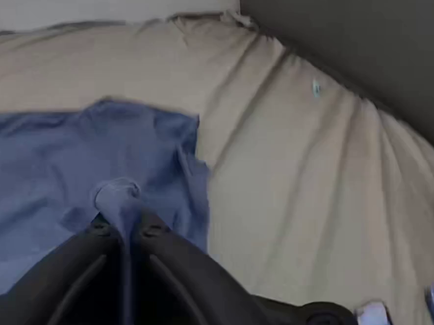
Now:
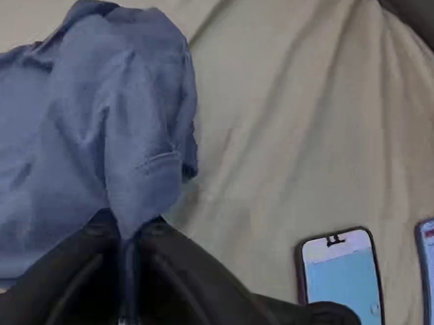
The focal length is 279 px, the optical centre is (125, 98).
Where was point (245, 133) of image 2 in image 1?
[269, 242]
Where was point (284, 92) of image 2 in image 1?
[299, 203]
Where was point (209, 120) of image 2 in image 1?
[236, 233]
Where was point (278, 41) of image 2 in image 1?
[290, 156]
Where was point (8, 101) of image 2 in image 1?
[43, 209]
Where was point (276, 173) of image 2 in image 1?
[299, 274]
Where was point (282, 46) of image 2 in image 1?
[294, 161]
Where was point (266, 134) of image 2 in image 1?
[287, 242]
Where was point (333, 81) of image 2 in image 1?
[341, 187]
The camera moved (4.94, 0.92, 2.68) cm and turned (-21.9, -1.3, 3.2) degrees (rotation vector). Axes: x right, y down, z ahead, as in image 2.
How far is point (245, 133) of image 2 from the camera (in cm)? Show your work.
In image 1: (269, 242)
Lens distortion: too large to triangulate
Estimated depth ~ 26.2 cm
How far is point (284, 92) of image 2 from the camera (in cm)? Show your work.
In image 1: (299, 203)
Lens distortion: too large to triangulate
Estimated depth ~ 28.5 cm
